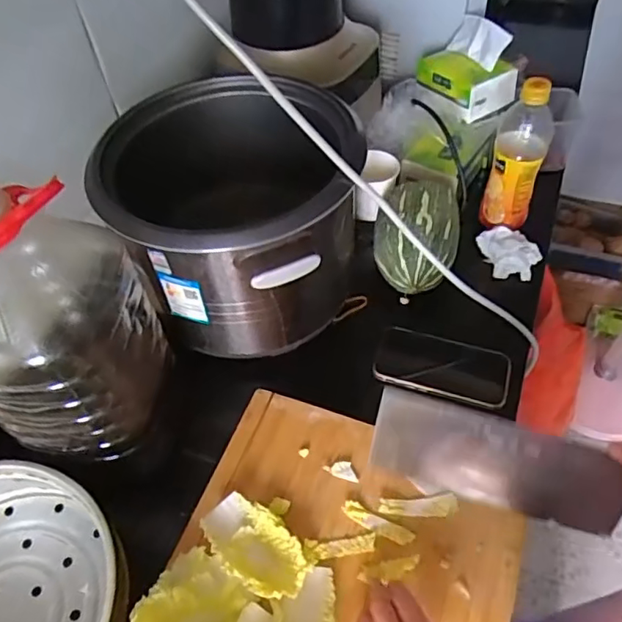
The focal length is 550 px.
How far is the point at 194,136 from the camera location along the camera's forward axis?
659 millimetres

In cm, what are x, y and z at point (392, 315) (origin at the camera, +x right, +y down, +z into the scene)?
(10.5, 0.5, 71.2)

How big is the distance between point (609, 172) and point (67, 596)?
1.58m

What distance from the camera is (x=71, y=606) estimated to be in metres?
0.51

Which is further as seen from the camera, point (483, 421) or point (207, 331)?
point (207, 331)

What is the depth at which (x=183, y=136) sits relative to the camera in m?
0.66

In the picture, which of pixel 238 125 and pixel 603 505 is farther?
pixel 238 125

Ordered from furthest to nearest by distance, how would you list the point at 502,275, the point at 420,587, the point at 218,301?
the point at 502,275, the point at 218,301, the point at 420,587

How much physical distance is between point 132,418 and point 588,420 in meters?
1.14

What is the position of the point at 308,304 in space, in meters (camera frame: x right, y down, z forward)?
(-0.003, -0.008, 0.662)

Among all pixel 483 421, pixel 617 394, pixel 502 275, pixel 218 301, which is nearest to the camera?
pixel 483 421

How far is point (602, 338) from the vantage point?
1.44 meters

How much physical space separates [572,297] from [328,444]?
1086 mm

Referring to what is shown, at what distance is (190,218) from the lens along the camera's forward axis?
680 millimetres

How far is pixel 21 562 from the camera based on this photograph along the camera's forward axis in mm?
533

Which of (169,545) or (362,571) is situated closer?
(362,571)

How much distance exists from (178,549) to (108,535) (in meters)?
0.06

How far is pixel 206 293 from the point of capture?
1.776 ft

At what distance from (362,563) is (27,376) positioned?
0.32m

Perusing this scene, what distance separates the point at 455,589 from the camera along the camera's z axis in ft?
1.58

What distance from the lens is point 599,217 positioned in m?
1.47

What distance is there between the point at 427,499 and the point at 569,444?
154 millimetres

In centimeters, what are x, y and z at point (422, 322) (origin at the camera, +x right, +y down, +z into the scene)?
(14.2, 1.4, 70.4)
